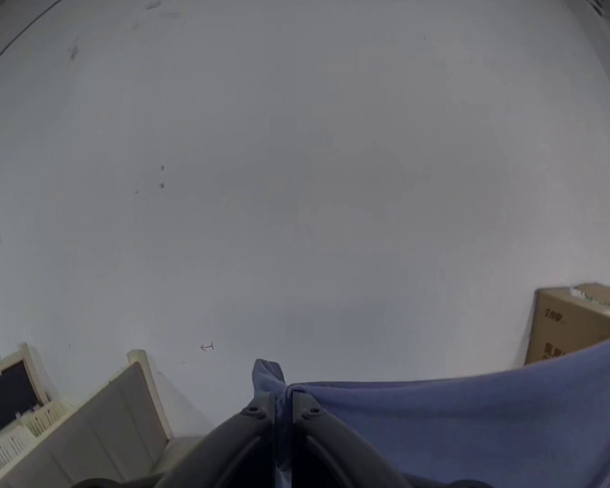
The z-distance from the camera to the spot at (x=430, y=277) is 79.8 centimetres.
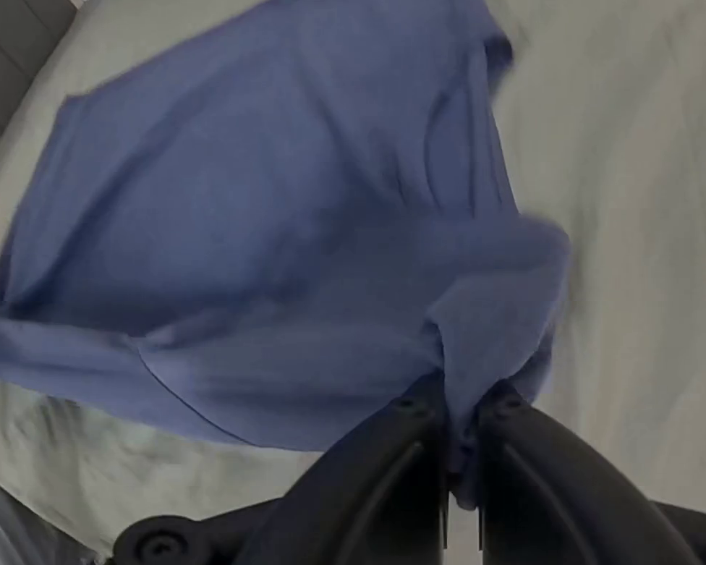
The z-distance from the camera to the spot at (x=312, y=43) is 32.8 centimetres.
